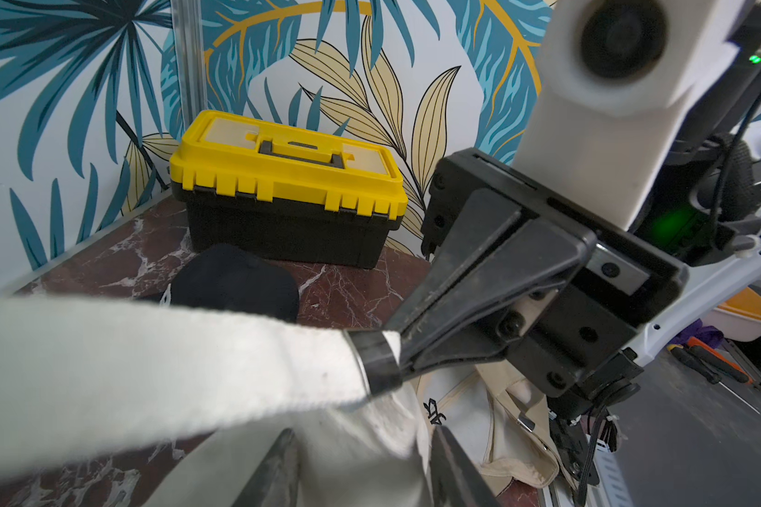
Moving straight along its axis, the tool tip reaches the level of the yellow-lidded toolbox @ (295, 194) after 40 centimetres.
The sideways correction needed to align the end effector with the yellow-lidded toolbox @ (295, 194) is 10 centimetres left.
